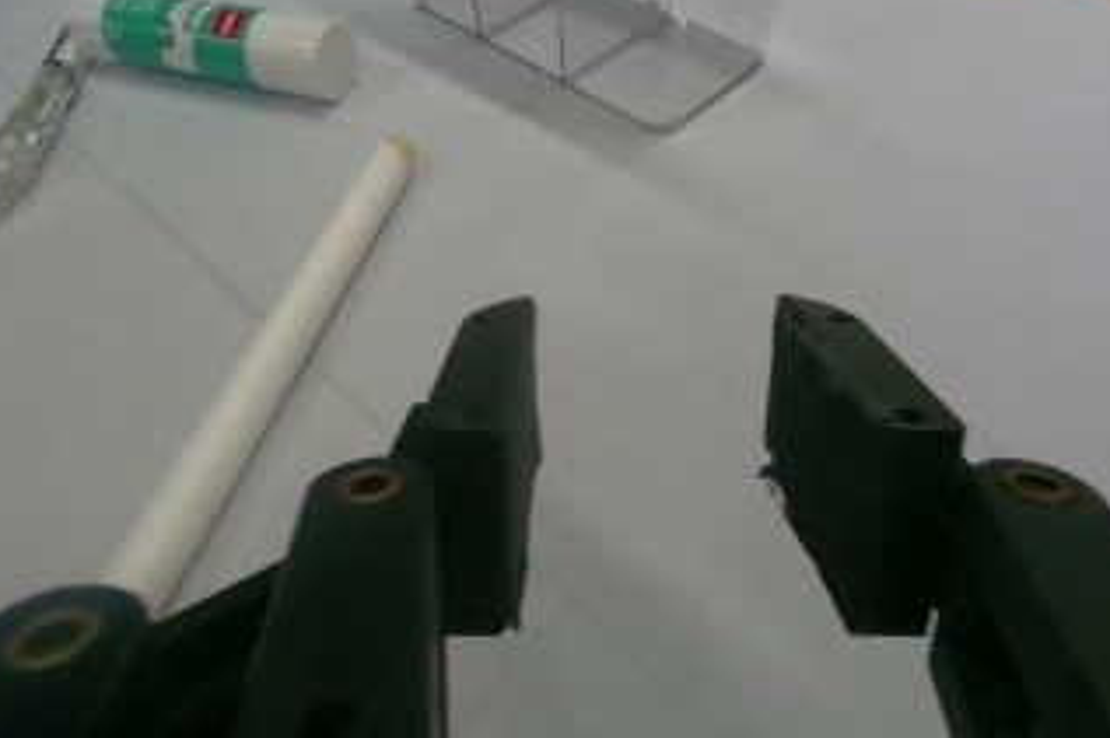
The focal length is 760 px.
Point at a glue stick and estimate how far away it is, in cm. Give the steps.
Pixel: (229, 43)
Edges: (73, 17), (356, 64)
Apparent size = √((356 − 73)² + (64 − 17)²) = 287 px
Real size ≈ 9.6 cm
Depth = focal length × real size / apparent size = 760 × 9.6 / 287 = 25.4 cm
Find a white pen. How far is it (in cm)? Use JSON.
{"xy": [22, 138], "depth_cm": 23.3}
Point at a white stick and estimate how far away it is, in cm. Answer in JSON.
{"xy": [148, 568], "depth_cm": 14.2}
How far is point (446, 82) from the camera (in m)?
0.258
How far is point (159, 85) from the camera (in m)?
0.260
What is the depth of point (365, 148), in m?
0.236
